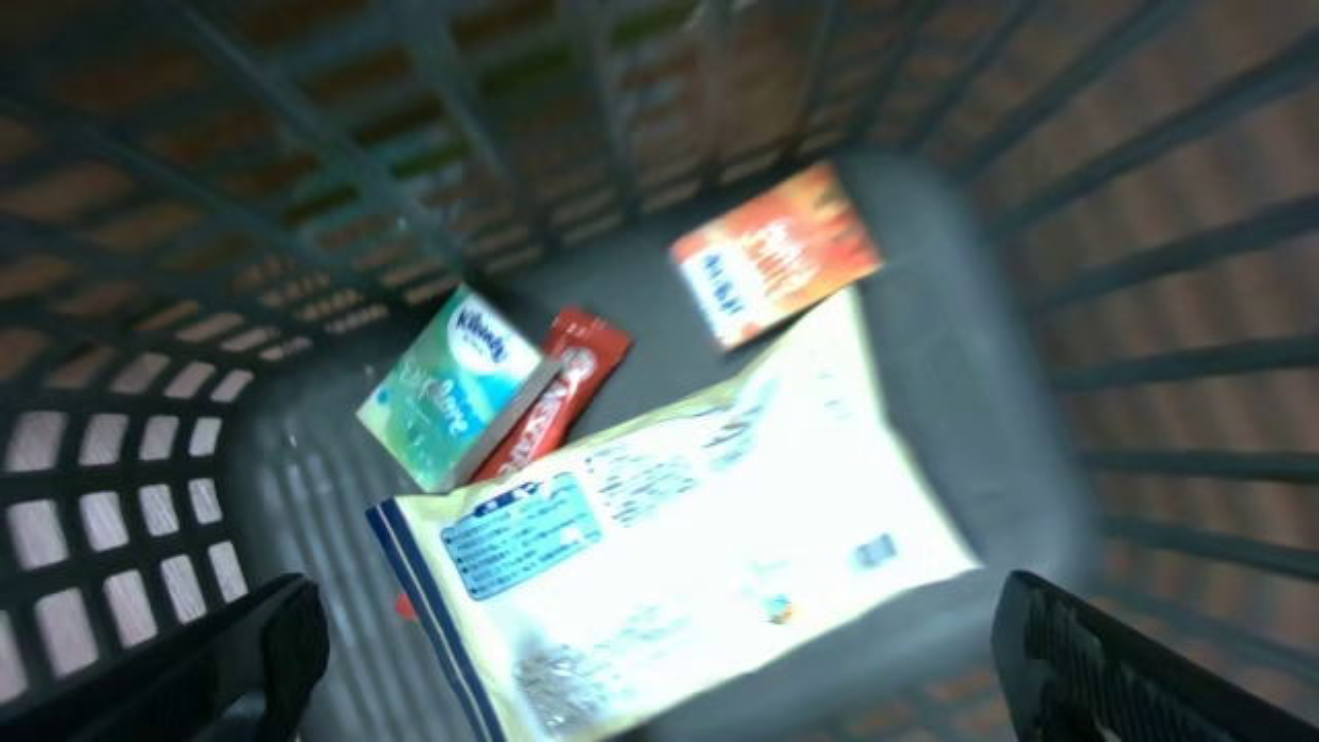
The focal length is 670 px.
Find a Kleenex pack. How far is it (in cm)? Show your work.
Pixel: (468, 378)
Edges: (399, 460), (510, 328)
Span in pixels = sqrt((510 - 399)^2 + (460 - 328)^2) = 172 px
Physical span ≈ 7.2 cm
Depth = focal length * physical span / span in pixels = 670 * 7.2 / 172 = 28.0 cm
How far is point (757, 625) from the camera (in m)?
0.278
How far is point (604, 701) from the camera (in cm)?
27.9
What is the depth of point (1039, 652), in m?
0.083
